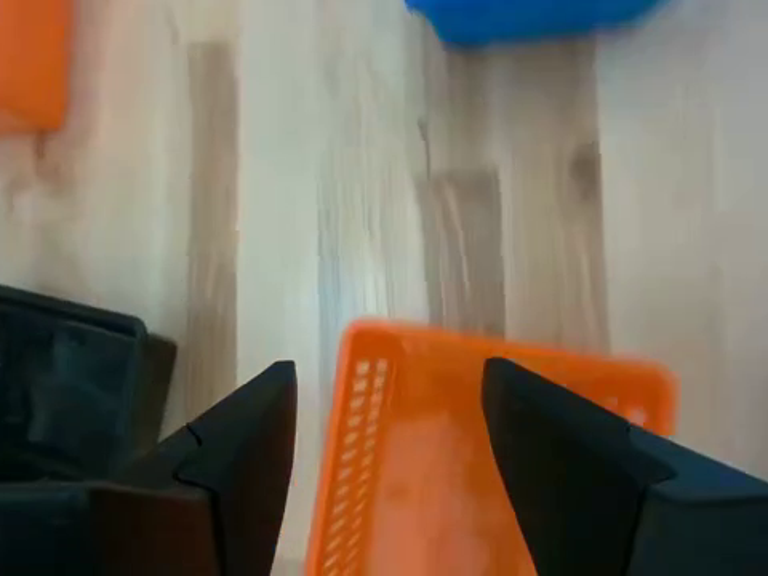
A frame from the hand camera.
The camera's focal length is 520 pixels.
(1) how far is the black basket near (10, 378) in front of gripper along the direction its pointing
Round it.
Solution: 6 inches
(2) how far is the orange basket near (412, 506) in front of gripper along the direction its pointing
Round it.
Solution: 4 inches
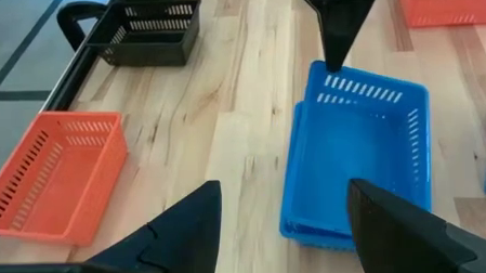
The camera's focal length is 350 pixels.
(3) how far is the orange basket near (44, 202) in front of gripper along the direction its pointing
Round it.
Solution: 10 inches
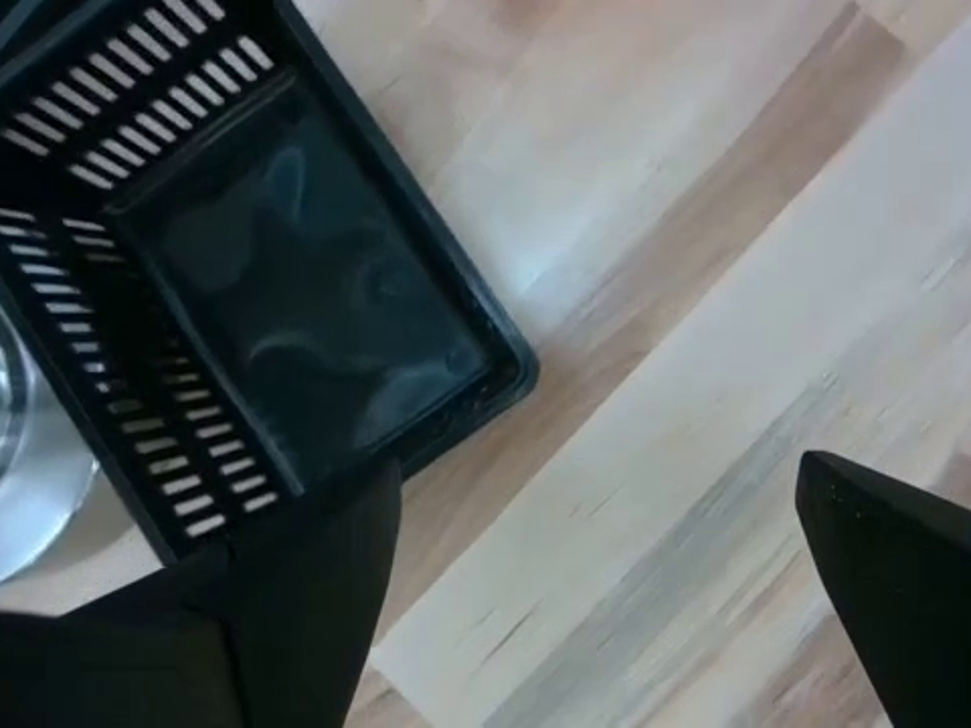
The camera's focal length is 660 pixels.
(4) how far is the black basket near (270, 332) in front of gripper along the direction its pointing
Round it.
Solution: 5 inches
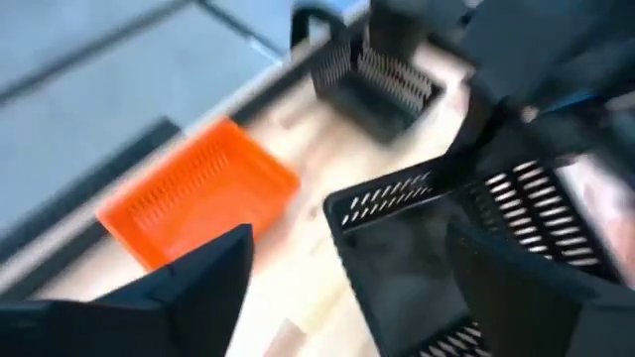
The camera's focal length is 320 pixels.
(5) how far is the orange basket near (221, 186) in front of gripper along the direction its pointing
Round it.
Solution: 10 inches
